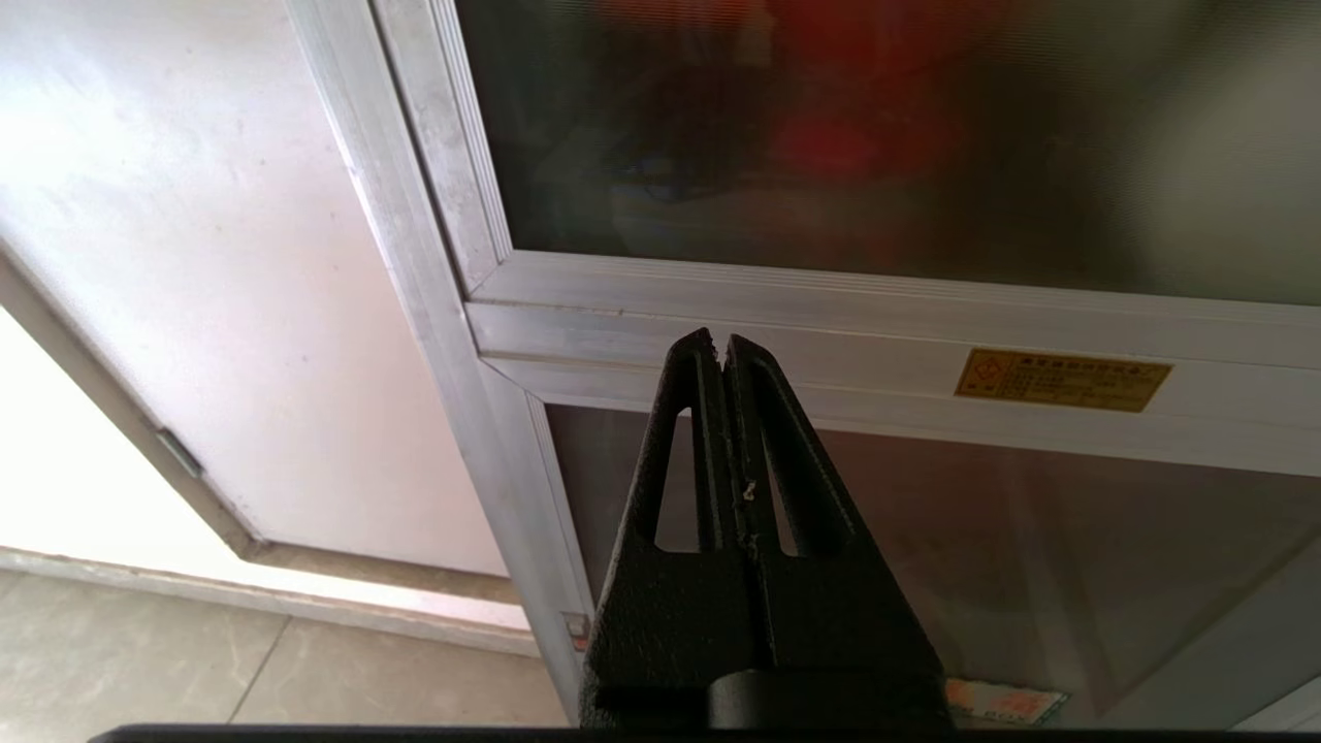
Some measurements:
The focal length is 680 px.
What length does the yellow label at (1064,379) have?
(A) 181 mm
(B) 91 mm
B
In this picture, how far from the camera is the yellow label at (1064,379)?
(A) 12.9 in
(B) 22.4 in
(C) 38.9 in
A
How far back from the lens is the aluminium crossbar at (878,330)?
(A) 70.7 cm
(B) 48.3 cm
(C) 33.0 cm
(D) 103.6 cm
C
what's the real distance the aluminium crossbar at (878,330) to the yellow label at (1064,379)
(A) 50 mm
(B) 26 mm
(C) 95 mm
C
